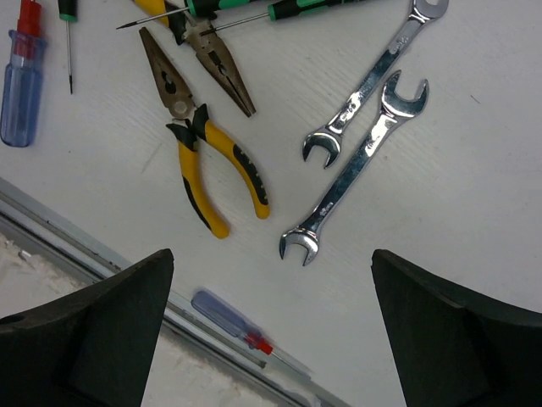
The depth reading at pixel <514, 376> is 6.1 cm.
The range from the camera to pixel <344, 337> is 29.8 cm.
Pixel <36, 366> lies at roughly 6.5 cm from the camera.
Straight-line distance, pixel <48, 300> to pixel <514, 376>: 33.4 cm.
